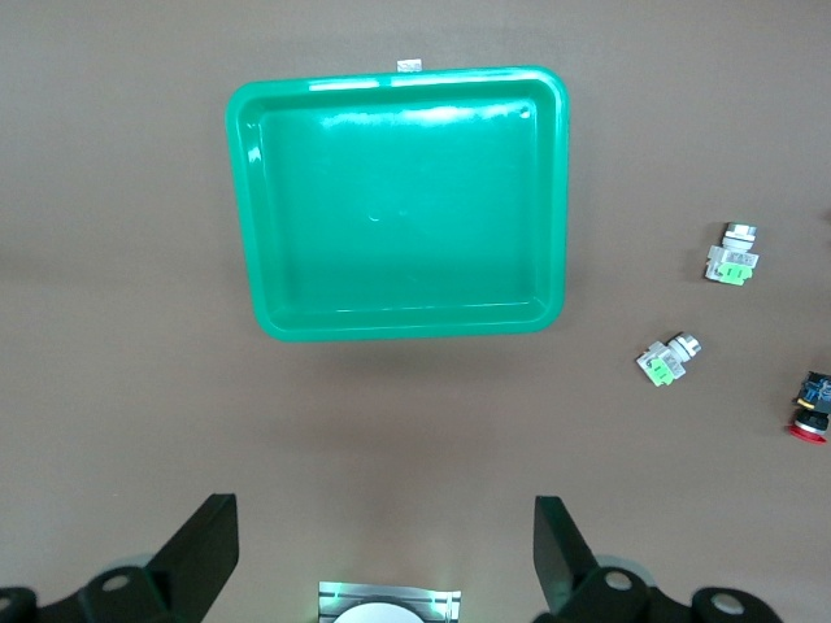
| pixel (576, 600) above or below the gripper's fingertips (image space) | below |
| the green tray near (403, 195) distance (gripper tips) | 0.41 m |
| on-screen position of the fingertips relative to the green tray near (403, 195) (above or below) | below |
